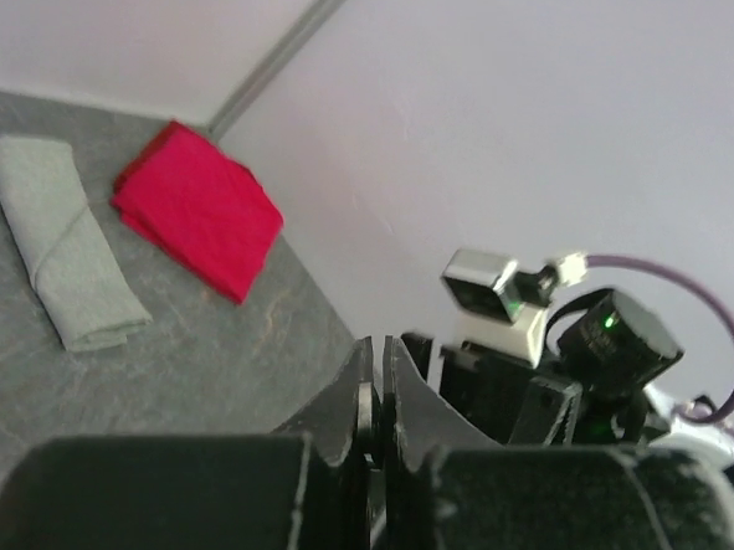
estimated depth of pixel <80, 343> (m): 0.488
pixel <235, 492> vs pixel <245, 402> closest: pixel <235, 492>
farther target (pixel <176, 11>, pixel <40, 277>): pixel <176, 11>
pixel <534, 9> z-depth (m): 0.738
